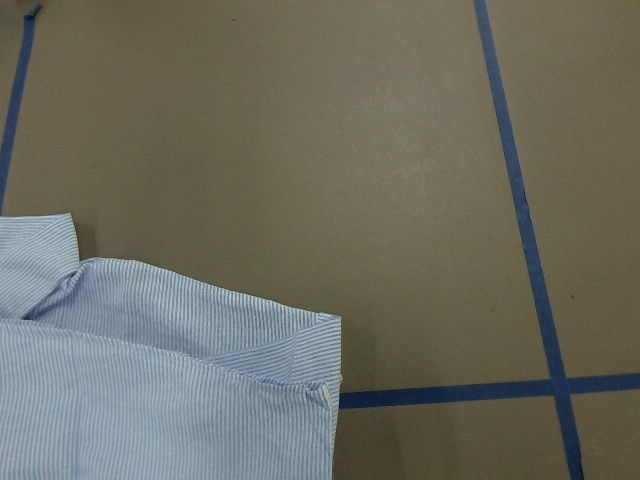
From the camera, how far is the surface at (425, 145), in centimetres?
35.4 cm from the camera.
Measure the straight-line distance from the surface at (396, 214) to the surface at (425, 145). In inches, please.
My estimate is 2.4 in.
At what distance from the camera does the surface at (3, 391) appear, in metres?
I'd say 0.294 m.
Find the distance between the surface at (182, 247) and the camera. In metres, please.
0.336 m from the camera.
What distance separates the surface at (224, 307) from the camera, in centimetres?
Approximately 31.5 cm.
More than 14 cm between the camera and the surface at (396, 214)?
yes
